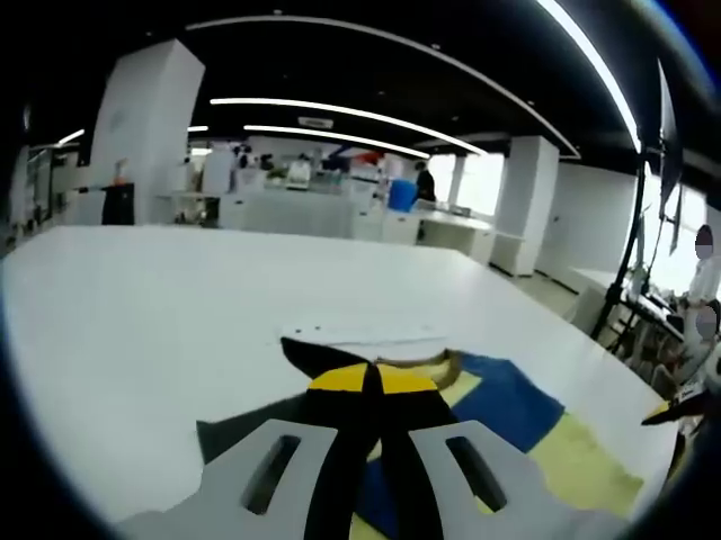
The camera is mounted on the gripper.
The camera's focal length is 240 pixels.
Of the dark sleeve at x=242, y=428 and the blue panel at x=507, y=394, the camera is farther from the blue panel.
The spot at pixel x=408, y=241 lies at roughly 2.509 meters from the camera.
The spot at pixel x=455, y=339 sits 0.402 meters from the camera.
The thin white template sheet at x=361, y=332 is at a depth of 0.381 meters.
Measured from the camera, the spot at pixel x=475, y=97 is 2.688 meters away.
Relative to the camera, the spot at pixel x=210, y=97 sits at a depth of 3.172 meters.
From the lens, the spot at pixel x=180, y=176 is about 1.639 meters away.
The spot at pixel x=356, y=311 has a depth from the camera of 0.447 meters.
